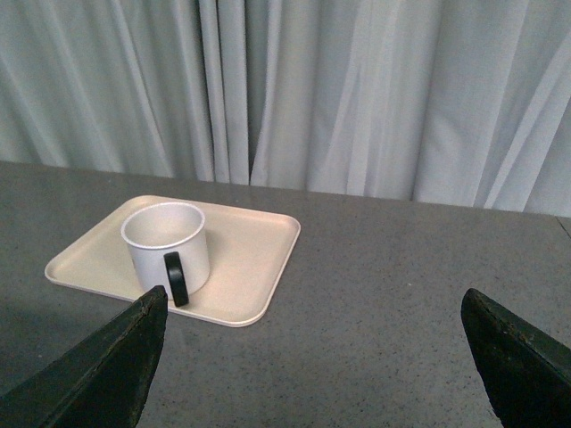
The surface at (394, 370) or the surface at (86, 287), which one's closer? the surface at (394, 370)
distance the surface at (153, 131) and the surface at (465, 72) 0.527 m
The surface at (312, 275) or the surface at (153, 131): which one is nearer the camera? the surface at (312, 275)
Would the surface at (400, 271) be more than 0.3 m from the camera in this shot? yes
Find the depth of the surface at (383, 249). 0.510 m
